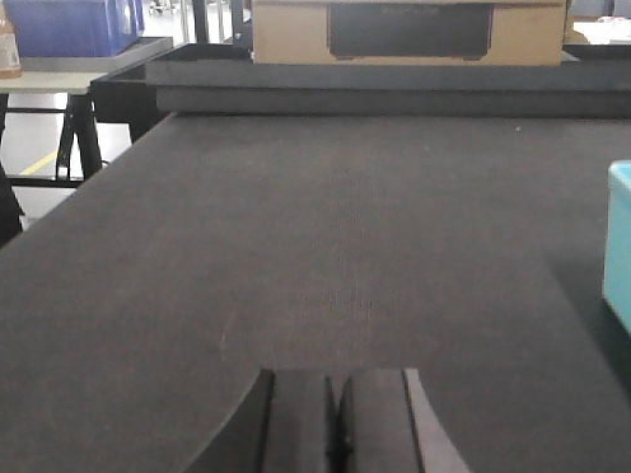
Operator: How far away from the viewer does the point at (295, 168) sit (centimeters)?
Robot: About 73.9 centimeters
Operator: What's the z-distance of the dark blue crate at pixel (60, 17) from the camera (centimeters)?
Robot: About 151.1 centimeters
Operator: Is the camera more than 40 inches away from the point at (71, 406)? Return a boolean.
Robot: False
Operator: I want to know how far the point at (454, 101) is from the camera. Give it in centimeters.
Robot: About 94.1 centimeters
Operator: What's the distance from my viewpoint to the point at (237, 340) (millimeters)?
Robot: About 420 millimeters
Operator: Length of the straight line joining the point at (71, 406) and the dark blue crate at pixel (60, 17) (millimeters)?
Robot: About 1380 millimeters
